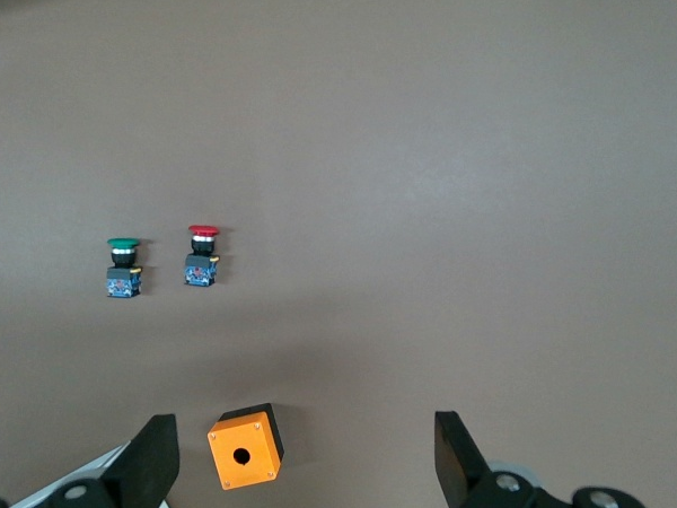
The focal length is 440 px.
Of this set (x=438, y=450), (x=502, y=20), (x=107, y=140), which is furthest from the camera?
(x=107, y=140)

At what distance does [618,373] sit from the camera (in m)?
0.572

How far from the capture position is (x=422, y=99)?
22.29 inches

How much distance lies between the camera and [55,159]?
600 millimetres

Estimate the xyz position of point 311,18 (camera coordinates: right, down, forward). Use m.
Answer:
(-0.034, -0.305, 0.568)

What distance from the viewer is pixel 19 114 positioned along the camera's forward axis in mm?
599

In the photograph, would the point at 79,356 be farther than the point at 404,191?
Yes

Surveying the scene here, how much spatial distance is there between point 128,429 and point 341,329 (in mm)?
343

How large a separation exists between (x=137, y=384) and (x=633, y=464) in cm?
69.0

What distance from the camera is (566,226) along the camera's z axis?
0.565 m

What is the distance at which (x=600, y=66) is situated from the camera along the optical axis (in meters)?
0.550

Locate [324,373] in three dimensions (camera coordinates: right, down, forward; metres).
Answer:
(-0.019, 0.163, 0.596)

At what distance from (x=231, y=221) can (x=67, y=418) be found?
0.378 meters

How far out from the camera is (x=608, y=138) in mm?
555

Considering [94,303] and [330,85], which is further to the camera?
[94,303]

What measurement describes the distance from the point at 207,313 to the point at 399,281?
26.8cm

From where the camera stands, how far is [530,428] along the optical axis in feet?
1.915

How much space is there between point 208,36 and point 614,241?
0.594 meters

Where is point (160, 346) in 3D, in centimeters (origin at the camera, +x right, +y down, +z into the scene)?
(-25.0, 12.9, 60.8)

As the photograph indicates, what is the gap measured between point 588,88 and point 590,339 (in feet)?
1.058

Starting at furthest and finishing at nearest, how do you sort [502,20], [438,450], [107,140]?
1. [107,140]
2. [502,20]
3. [438,450]

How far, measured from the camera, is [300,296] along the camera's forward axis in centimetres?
59.2
